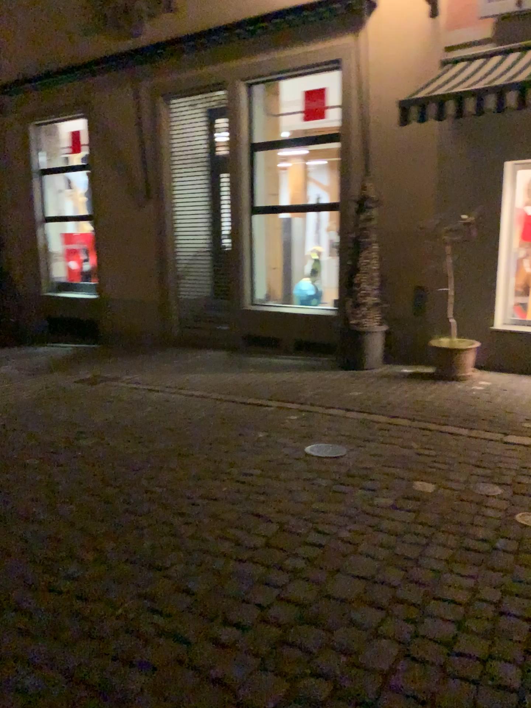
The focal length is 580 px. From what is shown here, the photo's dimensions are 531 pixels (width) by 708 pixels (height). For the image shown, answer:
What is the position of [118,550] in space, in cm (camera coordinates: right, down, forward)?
(-68, 95, 271)

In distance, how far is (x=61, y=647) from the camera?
2.04m

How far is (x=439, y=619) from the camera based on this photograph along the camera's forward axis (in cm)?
220

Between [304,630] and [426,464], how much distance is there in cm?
200

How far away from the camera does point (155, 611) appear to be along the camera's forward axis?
2244 mm

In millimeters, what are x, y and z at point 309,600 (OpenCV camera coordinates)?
(180, 1009, 2318)

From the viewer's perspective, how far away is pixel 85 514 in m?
3.11

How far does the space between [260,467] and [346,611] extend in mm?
1625

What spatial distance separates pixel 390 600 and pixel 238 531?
870 mm

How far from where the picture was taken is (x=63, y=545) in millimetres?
2775

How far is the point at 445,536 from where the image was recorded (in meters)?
2.89

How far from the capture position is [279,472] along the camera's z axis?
3.72 m

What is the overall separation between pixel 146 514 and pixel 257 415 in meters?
1.92

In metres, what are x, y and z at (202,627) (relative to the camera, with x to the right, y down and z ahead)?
(-0.23, 1.03, 2.14)

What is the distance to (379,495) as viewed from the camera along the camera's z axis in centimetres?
337

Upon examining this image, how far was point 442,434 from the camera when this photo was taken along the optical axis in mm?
4484
